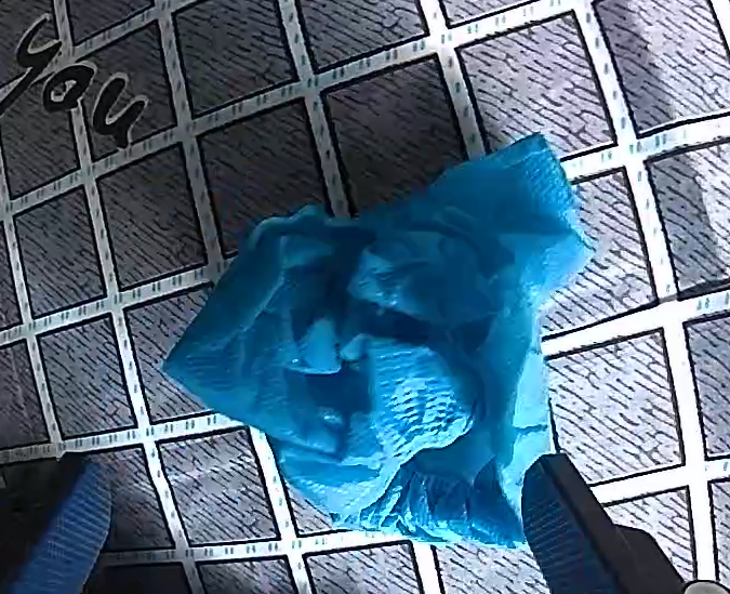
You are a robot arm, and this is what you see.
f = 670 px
> Quick one: depth of the crinkled blue cloth located at 382,347? Tell me briefly.
5.1 inches or so.
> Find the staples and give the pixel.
This photo doesn't show any staples.
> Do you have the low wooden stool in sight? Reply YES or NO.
NO
> Next, the distance between the point at 417,420 and the point at 475,325. Tell me briefly.
It's about 0.9 inches.
